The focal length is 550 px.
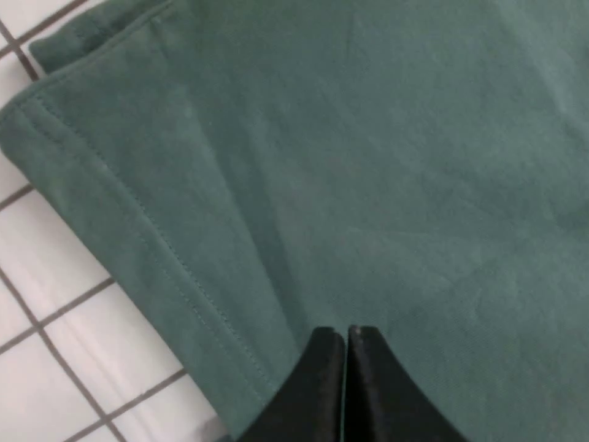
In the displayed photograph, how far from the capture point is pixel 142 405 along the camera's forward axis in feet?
0.651

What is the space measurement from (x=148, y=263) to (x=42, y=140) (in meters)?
0.052

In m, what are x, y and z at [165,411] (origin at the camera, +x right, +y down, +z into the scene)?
(-0.045, 0.067, 0.198)

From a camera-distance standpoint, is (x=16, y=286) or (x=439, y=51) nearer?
(x=439, y=51)

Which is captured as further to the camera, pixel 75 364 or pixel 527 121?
pixel 75 364

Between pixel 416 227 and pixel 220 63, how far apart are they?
0.083 m

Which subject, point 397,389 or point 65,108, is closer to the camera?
point 397,389

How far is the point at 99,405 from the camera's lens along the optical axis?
0.655 feet

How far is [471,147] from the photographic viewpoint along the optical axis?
17.8 cm

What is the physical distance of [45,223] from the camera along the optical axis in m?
0.194

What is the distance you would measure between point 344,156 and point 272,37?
4.4cm

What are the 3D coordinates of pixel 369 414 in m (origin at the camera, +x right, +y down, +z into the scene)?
(0.011, 0.029, 0.081)

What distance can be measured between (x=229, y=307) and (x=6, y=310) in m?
0.076

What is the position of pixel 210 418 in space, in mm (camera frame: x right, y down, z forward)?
(-29, 70, 197)

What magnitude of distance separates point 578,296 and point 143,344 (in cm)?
14.9

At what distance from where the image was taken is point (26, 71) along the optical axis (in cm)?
18.8

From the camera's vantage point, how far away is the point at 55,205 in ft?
0.624

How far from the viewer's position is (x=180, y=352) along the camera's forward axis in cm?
19.4

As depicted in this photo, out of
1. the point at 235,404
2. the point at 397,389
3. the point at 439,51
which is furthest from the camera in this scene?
the point at 235,404

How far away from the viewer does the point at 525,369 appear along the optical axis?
186mm

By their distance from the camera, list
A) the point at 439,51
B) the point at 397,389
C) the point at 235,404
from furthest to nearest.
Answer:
the point at 235,404
the point at 439,51
the point at 397,389

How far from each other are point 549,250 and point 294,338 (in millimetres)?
91

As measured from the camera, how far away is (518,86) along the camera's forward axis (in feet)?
0.573
